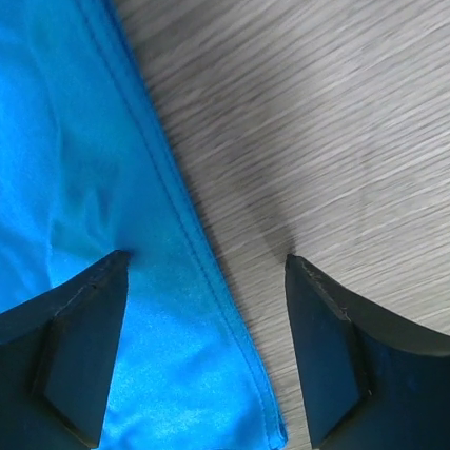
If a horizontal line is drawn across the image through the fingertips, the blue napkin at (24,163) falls above it.
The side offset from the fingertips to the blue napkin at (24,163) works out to 59 millimeters left.
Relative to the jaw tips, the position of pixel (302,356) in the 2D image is lower.
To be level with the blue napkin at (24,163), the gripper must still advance 17 millimeters.
